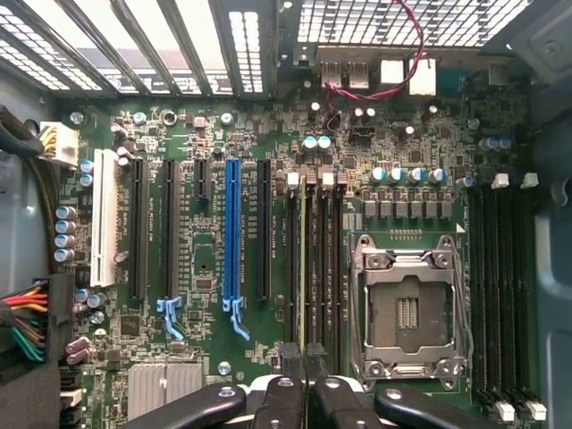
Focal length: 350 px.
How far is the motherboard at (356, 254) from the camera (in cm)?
23.3
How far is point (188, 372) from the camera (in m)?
0.226
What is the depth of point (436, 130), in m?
0.246
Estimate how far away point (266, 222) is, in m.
0.233
